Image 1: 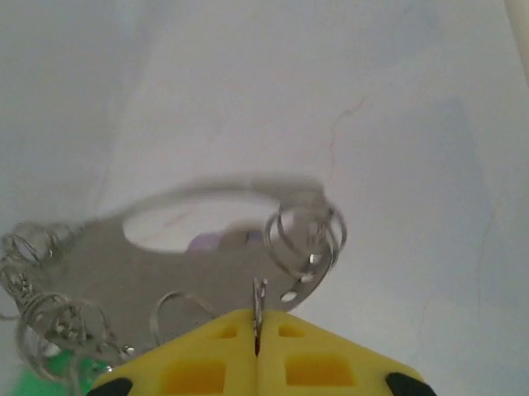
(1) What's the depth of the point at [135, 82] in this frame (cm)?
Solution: 26.9 cm
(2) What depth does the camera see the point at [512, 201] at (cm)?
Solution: 56.5 cm
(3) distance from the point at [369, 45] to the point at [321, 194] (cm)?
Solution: 18.2 cm
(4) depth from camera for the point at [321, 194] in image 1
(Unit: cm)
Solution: 35.6 cm
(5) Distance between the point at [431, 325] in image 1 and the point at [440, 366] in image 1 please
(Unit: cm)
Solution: 4.2 cm
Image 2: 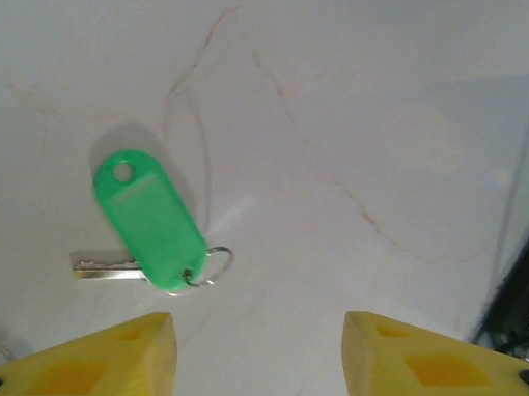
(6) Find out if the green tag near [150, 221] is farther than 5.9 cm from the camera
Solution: yes
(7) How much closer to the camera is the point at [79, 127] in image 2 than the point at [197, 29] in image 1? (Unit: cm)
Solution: 18.8 cm
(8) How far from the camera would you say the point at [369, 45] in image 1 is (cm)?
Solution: 42.5 cm
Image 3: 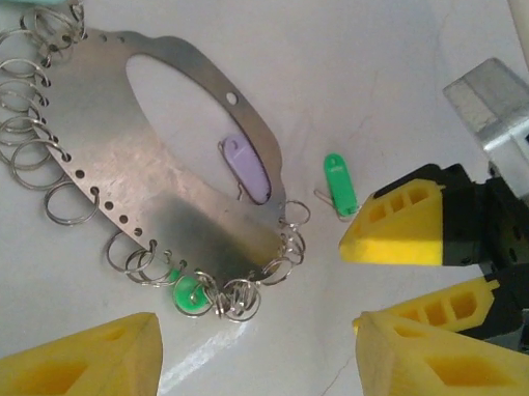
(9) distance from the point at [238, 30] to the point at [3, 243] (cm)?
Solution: 18.8 cm
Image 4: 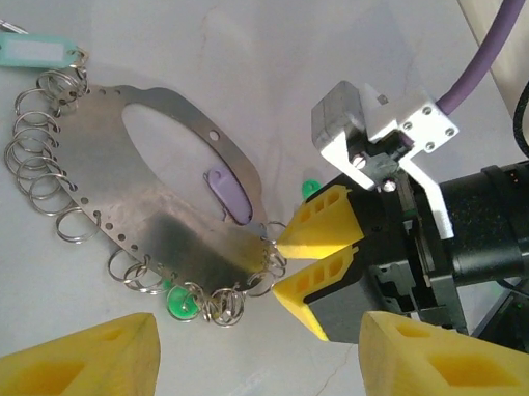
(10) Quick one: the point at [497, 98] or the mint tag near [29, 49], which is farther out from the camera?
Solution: the point at [497, 98]
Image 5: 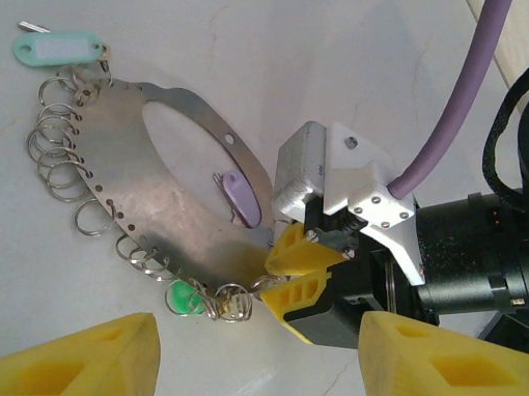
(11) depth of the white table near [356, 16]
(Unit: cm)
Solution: 45.8 cm
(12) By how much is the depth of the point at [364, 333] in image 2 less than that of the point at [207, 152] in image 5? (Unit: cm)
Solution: 21.1 cm
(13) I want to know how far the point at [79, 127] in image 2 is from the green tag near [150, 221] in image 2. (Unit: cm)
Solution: 3.5 cm
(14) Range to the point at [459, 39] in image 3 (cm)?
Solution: 48.6 cm
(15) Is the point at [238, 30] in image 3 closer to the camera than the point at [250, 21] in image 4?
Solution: yes
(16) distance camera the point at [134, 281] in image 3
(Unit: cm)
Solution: 19.7 cm
